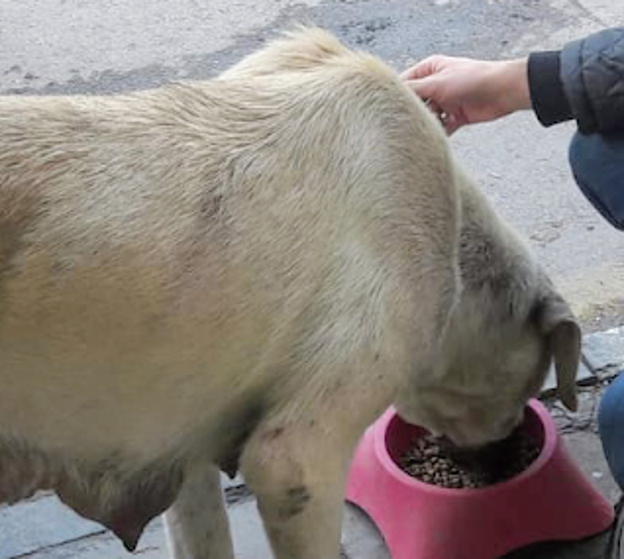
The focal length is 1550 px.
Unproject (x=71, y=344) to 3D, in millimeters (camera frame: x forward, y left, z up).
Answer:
(2505, 392, -106)

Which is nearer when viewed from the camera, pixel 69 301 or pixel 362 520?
pixel 69 301

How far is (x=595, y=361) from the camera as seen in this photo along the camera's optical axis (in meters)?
3.78

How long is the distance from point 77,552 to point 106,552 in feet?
0.21

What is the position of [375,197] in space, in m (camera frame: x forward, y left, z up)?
(2.70, -0.11, 0.14)

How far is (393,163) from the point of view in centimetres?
273

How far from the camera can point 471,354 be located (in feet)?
9.84

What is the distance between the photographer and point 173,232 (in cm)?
252

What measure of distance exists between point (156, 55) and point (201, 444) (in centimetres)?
289

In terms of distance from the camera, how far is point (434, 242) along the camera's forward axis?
2.79m

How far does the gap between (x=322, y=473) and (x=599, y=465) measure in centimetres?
103

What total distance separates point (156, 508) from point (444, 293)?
0.66 m

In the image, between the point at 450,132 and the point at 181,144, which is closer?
the point at 181,144

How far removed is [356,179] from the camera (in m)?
2.68

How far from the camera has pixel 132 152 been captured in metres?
2.55

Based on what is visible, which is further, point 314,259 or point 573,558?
point 573,558

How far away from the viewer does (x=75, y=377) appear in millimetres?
2555

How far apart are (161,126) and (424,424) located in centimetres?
94

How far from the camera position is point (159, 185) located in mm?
2532

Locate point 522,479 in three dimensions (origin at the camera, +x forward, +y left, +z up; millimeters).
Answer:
(3168, -429, -408)

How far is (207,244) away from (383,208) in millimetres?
349
